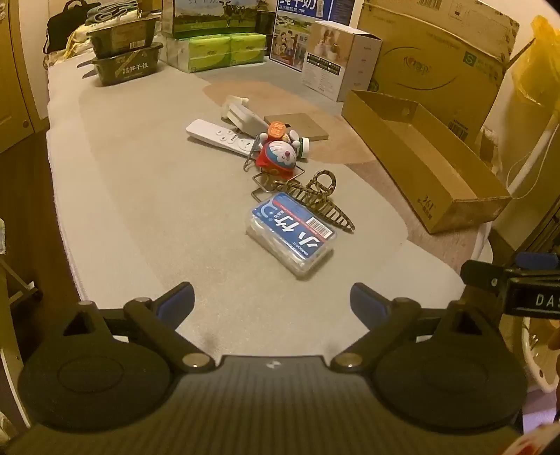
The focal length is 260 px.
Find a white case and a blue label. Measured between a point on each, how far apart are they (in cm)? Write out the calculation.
White case: at (242, 115), depth ≈ 35.7 cm
Blue label: at (291, 235), depth ≈ 25.1 cm
Offset in the image plane ≈ 17.9 cm
Depth offset = 35.7 − 25.1 = 10.6 cm
Straight-line distance = √(offset in the image plane² + depth offset²) = √(17.9² + 10.6²) = 20.8 cm
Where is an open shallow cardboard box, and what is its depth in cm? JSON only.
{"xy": [452, 199], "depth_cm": 27.4}
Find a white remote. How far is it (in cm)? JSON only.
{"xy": [221, 137], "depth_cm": 37.2}
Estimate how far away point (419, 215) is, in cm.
33.7
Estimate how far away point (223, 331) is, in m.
0.212
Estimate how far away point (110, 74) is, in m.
0.508
